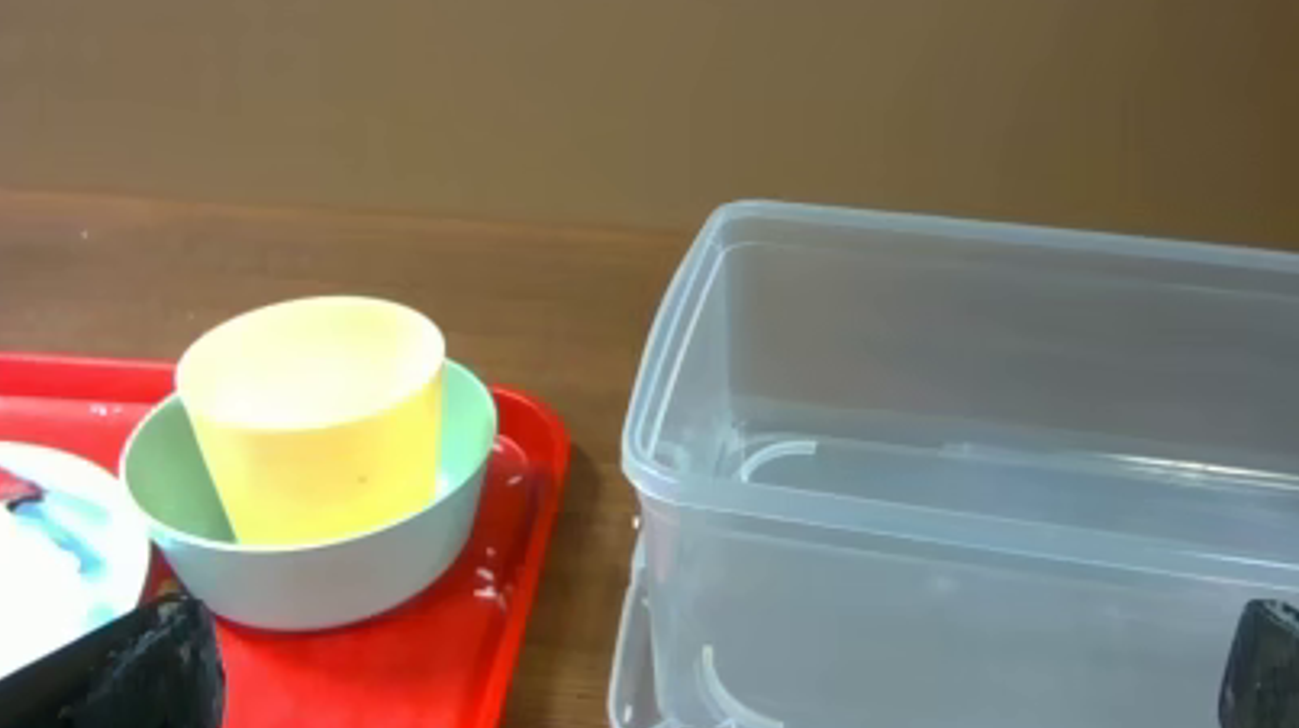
How far should the jaws open to grab the yellow cup at 314,378?
A: 2.6 inches B: 1.2 inches
=> A
